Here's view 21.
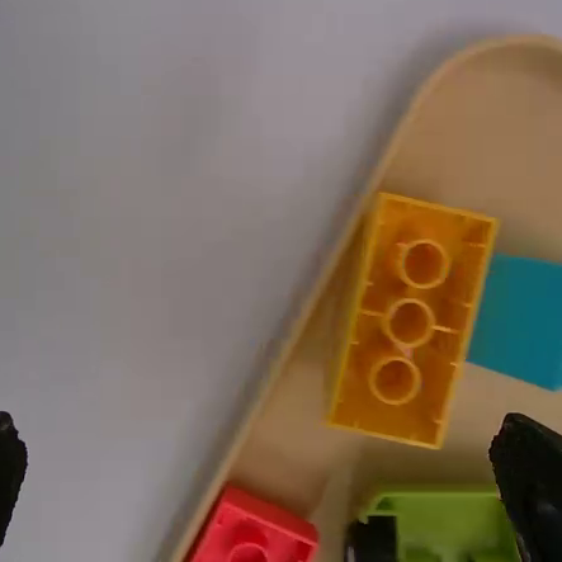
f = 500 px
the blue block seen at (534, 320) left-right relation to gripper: right
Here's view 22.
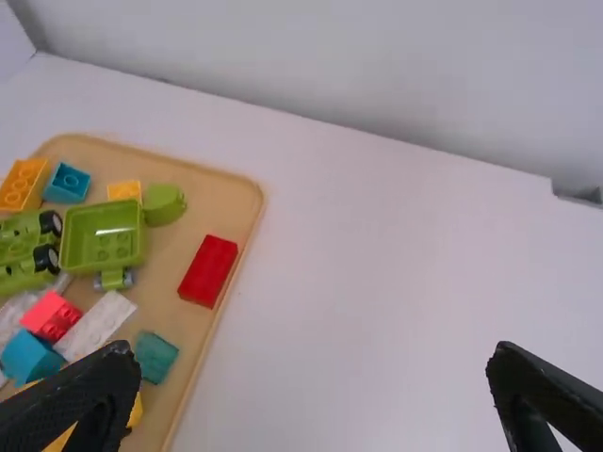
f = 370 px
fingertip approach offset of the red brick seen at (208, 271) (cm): 21.5
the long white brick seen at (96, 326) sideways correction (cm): left 18.2
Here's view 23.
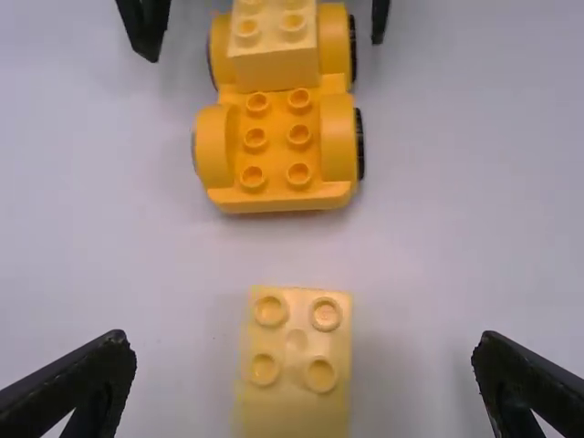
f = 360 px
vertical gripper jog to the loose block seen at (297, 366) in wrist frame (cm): down 0.8
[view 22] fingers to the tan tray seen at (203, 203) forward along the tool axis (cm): 30.1
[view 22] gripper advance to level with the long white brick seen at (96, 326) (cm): 17.3
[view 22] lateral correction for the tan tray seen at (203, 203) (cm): left 11.6
